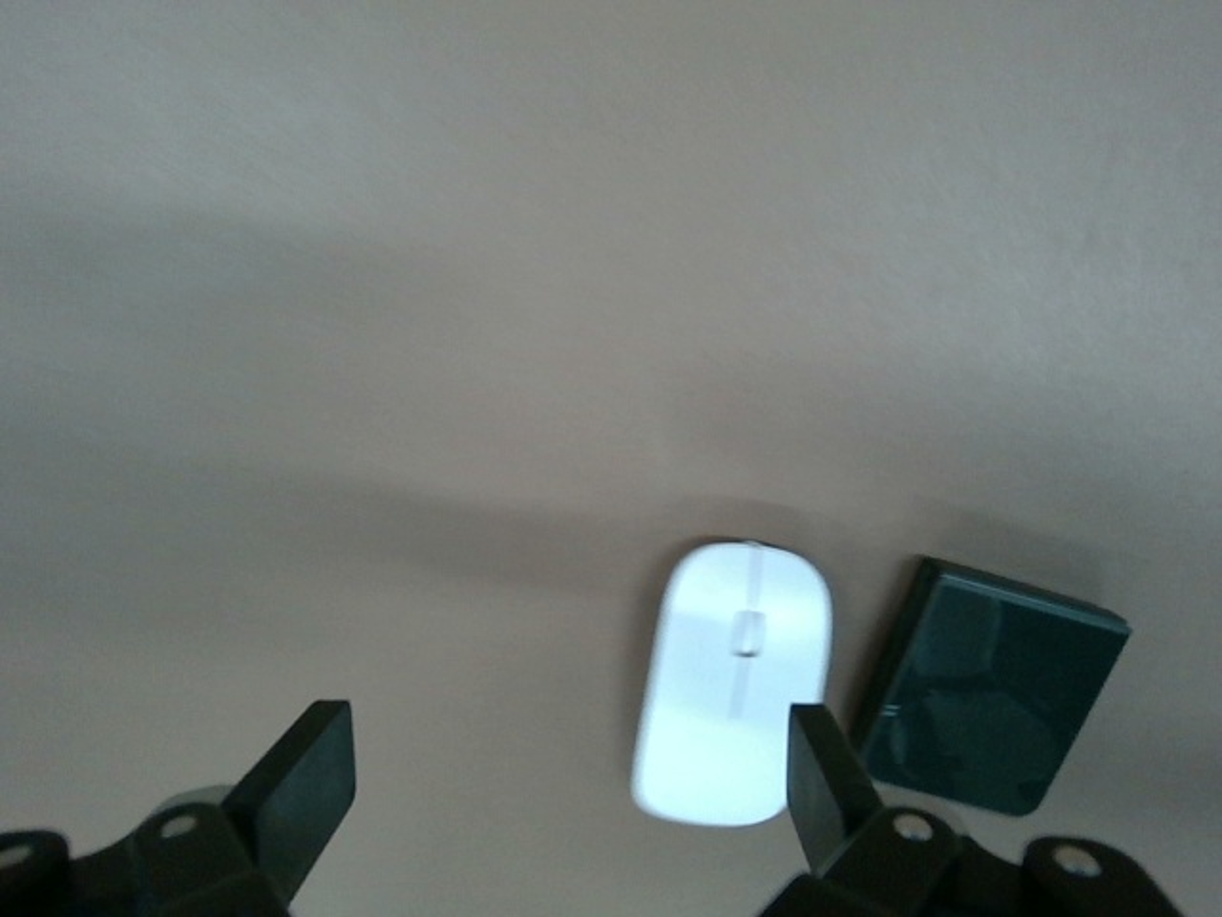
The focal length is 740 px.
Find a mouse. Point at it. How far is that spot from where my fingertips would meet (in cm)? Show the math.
Where the fingertips would meet: pixel (570, 746), depth ≈ 16.4 cm
Mouse: pixel (745, 619), depth ≈ 24.6 cm
Ahead = object depth - fingertip depth = 24.6 - 16.4 = 8.2 cm
Right of the fingertips ≈ 5.3 cm
Down from the fingertips ≈ -1.1 cm
Total distance = √(ahead² + right² + down²) = √(8.2² + 5.3² + (-1.1)²) = 9.8 cm
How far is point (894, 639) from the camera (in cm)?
25.7
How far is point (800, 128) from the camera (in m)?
0.222
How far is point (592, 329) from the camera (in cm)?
23.6
